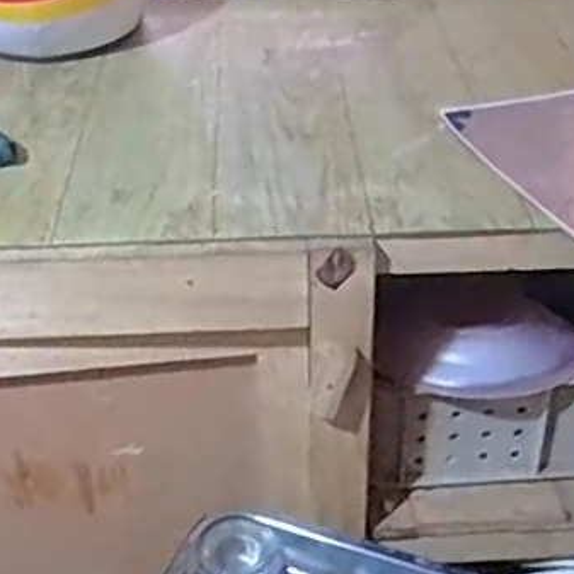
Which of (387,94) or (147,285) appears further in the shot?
(387,94)

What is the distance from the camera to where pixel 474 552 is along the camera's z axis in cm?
98.0

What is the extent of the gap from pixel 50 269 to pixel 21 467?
9.90 inches

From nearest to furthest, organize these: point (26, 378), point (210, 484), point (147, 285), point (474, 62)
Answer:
point (147, 285) → point (26, 378) → point (210, 484) → point (474, 62)

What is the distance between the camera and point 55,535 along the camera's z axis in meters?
0.965

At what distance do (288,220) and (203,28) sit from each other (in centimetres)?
43.0

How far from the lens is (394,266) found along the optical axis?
2.563 ft

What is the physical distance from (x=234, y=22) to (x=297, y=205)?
1.382ft

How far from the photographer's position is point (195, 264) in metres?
0.761

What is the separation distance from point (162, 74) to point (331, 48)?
194 millimetres

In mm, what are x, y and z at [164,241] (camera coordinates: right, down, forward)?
(-95, -36, 757)

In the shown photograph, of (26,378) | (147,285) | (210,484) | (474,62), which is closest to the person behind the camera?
(147,285)

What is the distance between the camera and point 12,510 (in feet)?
3.079

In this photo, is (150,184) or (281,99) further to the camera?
(281,99)

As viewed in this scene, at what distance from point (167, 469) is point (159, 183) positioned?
11.05 inches

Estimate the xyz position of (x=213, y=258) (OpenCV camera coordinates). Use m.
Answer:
(-0.057, -0.023, 0.759)

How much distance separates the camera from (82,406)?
879 mm

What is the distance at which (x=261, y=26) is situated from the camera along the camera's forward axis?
1148mm

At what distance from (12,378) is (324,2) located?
63.2 centimetres

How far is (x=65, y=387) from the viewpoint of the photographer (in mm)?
864

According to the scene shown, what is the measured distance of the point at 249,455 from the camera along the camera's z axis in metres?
0.932

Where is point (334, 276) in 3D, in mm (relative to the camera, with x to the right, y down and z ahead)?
(37, -8, 763)

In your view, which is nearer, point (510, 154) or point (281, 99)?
point (510, 154)
